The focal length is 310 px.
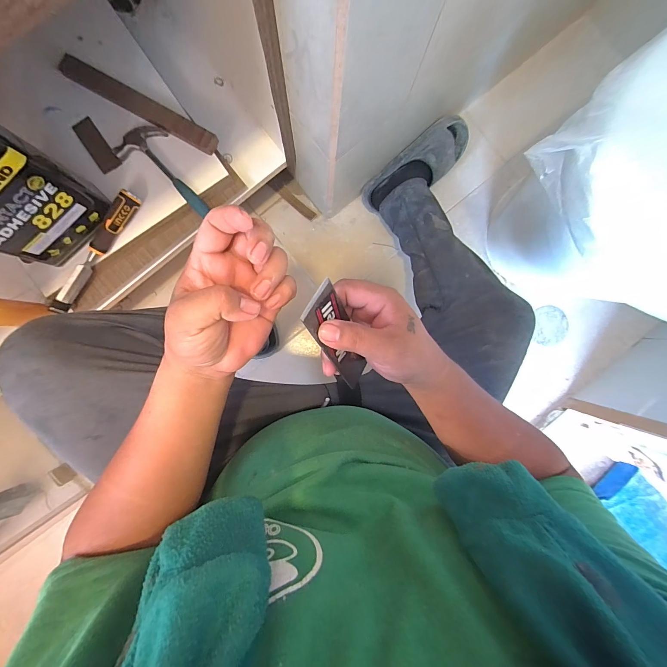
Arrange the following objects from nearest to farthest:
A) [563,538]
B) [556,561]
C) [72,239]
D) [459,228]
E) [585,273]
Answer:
1. [556,561]
2. [563,538]
3. [72,239]
4. [585,273]
5. [459,228]

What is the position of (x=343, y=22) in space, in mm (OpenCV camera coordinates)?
(9, -297, 292)

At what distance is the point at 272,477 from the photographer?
0.299m

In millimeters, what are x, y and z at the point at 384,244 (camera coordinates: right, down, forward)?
(137, -238, 821)

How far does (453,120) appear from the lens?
0.724 m

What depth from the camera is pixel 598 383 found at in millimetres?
825

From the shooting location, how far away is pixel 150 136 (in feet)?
1.972

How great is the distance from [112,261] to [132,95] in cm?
32.7

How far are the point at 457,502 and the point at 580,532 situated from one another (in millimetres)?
76

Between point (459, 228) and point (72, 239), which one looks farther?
point (459, 228)

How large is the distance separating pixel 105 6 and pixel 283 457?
934 millimetres

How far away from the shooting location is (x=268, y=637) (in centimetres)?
16.5

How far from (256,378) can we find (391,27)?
0.689 m

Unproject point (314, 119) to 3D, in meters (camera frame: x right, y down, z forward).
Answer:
(-0.029, -0.336, 0.480)

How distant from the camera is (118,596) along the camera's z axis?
21.4cm

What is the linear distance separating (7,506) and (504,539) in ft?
3.505

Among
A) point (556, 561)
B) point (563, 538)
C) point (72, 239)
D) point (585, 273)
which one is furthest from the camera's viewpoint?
point (585, 273)

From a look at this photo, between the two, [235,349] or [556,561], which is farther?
[235,349]

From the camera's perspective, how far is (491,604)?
0.596 ft

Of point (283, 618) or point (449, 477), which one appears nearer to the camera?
point (283, 618)

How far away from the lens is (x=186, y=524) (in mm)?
200

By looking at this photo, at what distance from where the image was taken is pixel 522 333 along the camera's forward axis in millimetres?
494

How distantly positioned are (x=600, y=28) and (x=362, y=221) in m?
0.754
